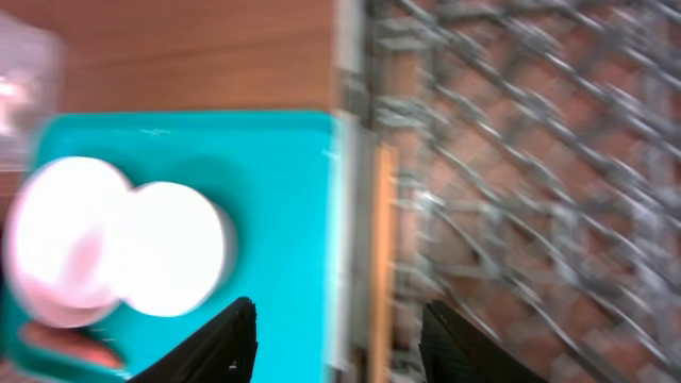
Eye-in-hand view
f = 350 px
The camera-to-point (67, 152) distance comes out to 17 inches.
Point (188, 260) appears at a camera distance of 13 inches.
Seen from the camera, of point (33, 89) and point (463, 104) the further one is point (33, 89).
